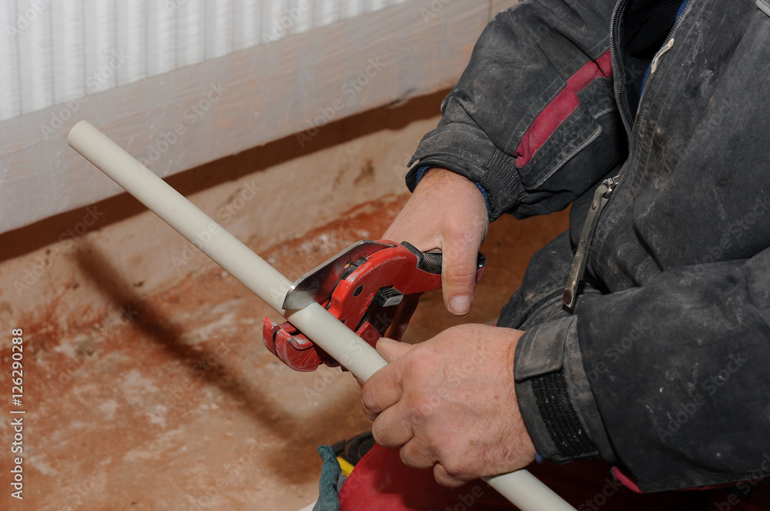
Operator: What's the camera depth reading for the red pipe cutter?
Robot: I'd estimate 27.8in.
